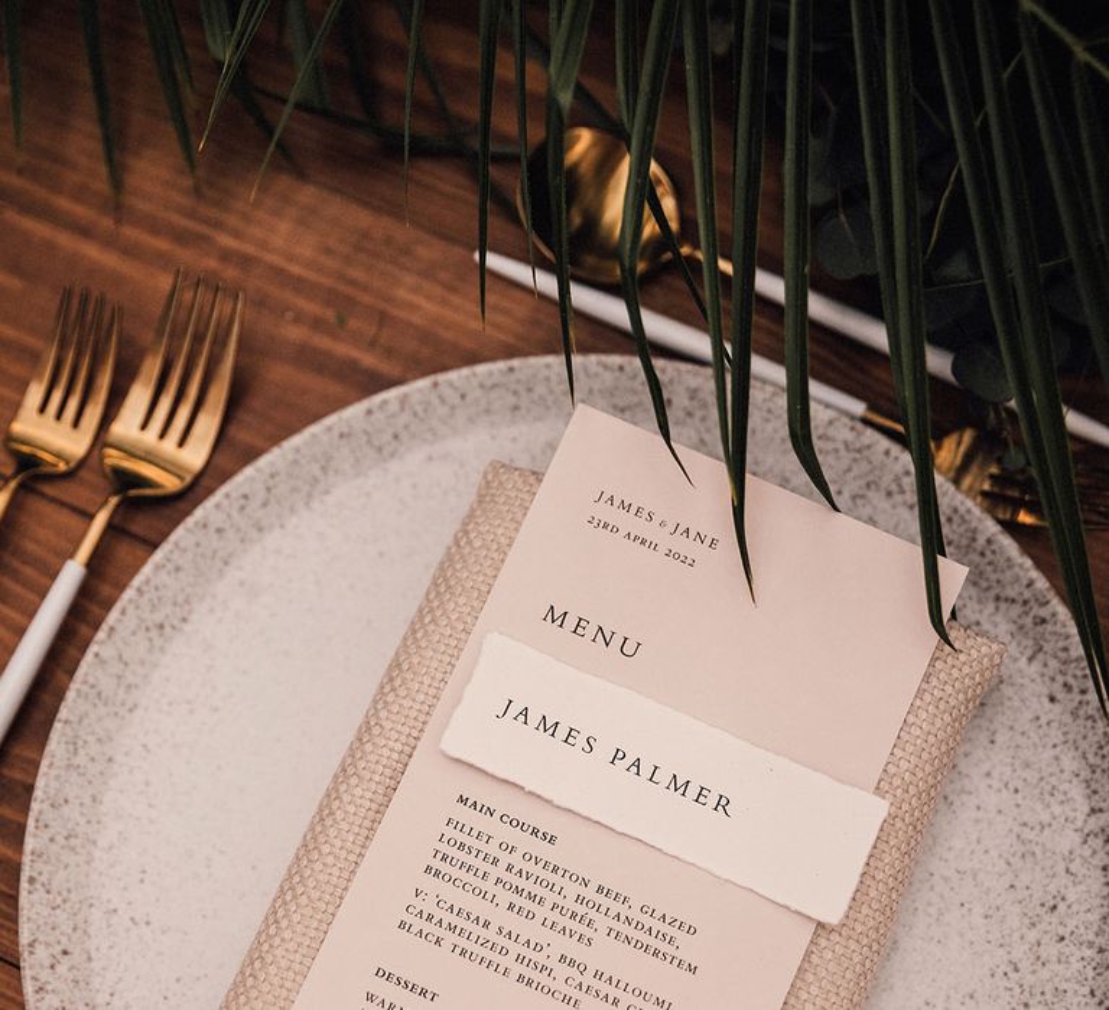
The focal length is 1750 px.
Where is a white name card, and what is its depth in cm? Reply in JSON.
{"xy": [666, 776], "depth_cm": 40.9}
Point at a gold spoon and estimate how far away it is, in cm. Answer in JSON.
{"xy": [602, 208], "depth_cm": 47.5}
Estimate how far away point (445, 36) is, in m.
0.489
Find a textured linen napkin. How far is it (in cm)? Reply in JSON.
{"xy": [407, 723], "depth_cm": 41.6}
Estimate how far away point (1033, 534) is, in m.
0.459
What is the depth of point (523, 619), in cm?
41.7
